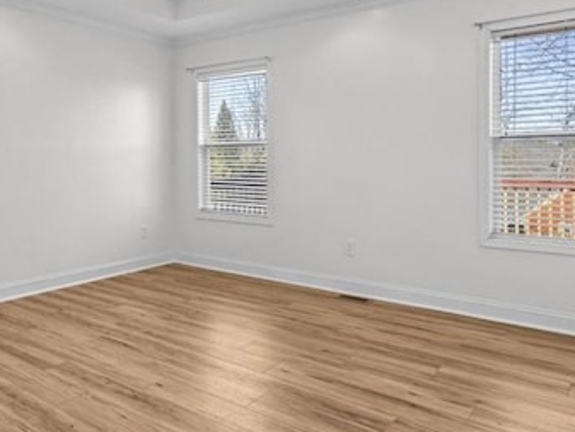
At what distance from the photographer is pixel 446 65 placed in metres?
4.23

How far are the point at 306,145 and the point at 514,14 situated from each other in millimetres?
1923

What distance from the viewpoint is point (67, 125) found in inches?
183

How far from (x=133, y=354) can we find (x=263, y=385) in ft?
2.81

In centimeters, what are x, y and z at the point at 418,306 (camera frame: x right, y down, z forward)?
(100, 69, 451)

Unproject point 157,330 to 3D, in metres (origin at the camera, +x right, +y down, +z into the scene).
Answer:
(-0.90, 0.77, 3.68)

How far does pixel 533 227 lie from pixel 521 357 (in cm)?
104

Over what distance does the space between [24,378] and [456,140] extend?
11.0ft

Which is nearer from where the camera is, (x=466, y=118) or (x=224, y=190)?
(x=466, y=118)

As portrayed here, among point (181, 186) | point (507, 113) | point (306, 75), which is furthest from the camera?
point (181, 186)

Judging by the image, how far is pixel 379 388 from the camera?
293cm

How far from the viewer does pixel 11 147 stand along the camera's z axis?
13.7 ft

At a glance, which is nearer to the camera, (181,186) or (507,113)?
(507,113)

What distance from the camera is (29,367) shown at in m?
2.94

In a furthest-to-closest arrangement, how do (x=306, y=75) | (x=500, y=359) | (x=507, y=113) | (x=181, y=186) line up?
1. (x=181, y=186)
2. (x=306, y=75)
3. (x=507, y=113)
4. (x=500, y=359)

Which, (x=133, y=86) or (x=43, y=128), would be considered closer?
(x=43, y=128)

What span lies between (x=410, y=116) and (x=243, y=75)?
70.7 inches

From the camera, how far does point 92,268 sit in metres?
5.01

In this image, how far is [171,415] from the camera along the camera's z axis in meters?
2.50

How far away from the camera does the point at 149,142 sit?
555 cm

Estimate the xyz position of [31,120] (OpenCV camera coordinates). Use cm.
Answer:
(-222, -82, 432)

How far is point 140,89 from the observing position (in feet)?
17.7

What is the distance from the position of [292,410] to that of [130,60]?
395 centimetres
